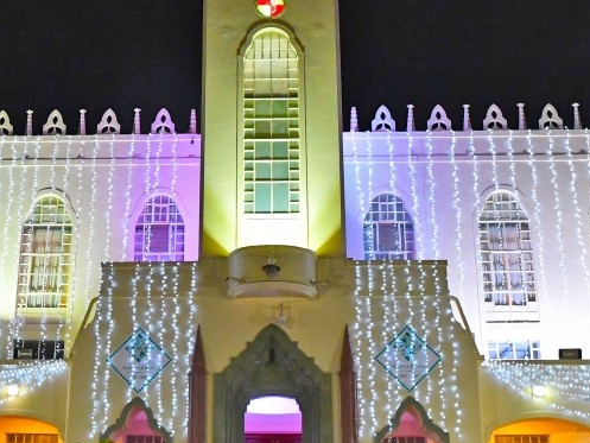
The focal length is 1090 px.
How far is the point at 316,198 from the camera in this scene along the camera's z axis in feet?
81.0

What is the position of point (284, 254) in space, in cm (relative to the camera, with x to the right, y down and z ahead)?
(-23, 67, 2272)

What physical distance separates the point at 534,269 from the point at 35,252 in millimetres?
13279

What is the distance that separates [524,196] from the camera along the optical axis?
29.2 m

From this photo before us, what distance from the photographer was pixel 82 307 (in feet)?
94.2

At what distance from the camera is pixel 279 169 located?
25.0 m

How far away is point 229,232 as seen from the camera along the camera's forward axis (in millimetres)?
24462

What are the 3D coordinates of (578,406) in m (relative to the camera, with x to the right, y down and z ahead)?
(6.03, 3.91, 23.72)

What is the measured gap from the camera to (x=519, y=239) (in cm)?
2911

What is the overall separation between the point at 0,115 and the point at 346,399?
45.8 feet

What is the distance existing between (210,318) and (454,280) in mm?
8001

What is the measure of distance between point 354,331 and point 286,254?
2.16 meters

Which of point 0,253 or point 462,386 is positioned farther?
point 0,253

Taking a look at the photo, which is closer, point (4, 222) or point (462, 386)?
point (462, 386)

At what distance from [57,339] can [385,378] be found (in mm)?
9779

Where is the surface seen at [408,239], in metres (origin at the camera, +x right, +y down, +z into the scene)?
(3.00, 0.45, 28.99)

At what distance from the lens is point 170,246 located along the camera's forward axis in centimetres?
2919

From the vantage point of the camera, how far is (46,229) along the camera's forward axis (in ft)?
97.2

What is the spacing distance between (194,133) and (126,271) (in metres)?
7.29

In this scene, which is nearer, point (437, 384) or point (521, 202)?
point (437, 384)

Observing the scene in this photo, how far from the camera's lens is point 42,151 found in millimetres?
30077
